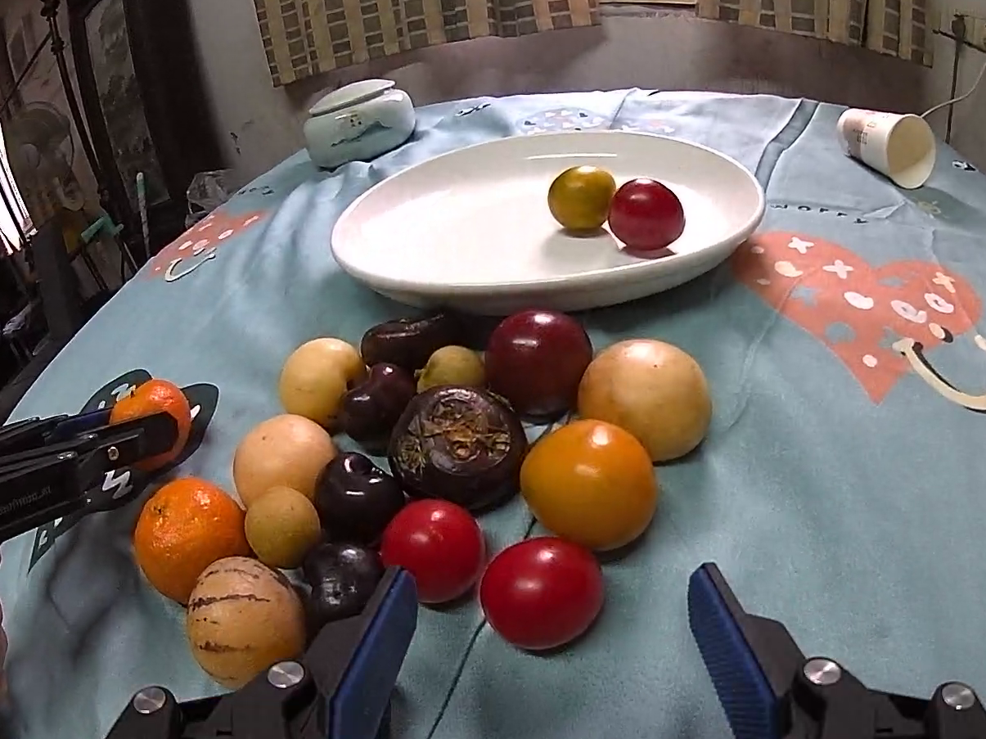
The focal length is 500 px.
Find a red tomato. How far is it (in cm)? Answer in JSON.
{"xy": [541, 591], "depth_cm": 12.2}
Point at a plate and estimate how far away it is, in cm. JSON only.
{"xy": [463, 229], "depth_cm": 29.9}
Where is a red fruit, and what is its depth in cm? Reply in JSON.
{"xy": [645, 218], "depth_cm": 23.1}
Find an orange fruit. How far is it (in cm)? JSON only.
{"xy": [191, 524], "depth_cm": 13.6}
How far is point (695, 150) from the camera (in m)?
0.302
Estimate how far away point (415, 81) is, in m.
0.977
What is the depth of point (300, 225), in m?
0.359
